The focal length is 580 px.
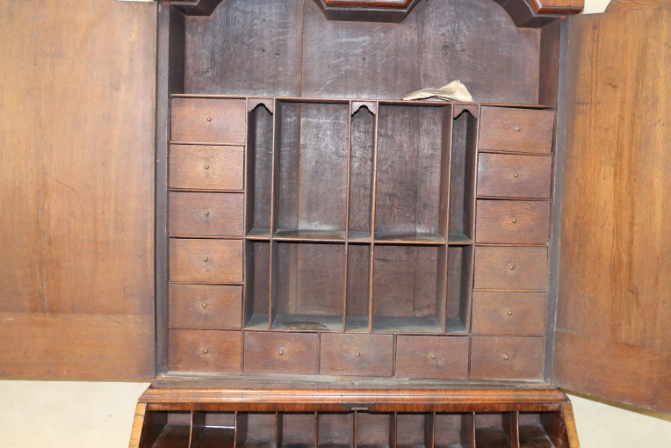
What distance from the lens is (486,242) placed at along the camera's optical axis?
1.92 meters

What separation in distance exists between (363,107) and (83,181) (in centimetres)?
99

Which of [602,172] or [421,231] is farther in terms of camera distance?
[421,231]

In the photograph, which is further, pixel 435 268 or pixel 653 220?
pixel 435 268

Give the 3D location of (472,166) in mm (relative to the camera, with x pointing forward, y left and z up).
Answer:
(1968, -477, 199)

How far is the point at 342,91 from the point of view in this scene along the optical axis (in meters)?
2.15

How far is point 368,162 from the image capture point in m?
2.19

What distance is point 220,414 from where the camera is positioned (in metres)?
2.23

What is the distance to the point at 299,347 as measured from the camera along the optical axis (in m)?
1.97

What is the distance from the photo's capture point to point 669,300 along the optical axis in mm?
1651

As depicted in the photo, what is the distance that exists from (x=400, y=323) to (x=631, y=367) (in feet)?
2.54

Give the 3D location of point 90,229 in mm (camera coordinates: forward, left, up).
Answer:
(1894, 782, -18)

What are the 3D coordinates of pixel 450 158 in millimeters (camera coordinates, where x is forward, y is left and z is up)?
(1956, -395, 225)

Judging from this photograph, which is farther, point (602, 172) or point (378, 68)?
point (378, 68)

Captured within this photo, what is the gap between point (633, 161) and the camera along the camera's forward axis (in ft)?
5.56

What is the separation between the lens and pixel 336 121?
218 centimetres

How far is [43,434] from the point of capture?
250cm

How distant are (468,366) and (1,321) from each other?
5.06 feet

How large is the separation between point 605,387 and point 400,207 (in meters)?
0.95

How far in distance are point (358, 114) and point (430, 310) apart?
802 mm

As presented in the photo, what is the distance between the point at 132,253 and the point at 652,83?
1.69 metres
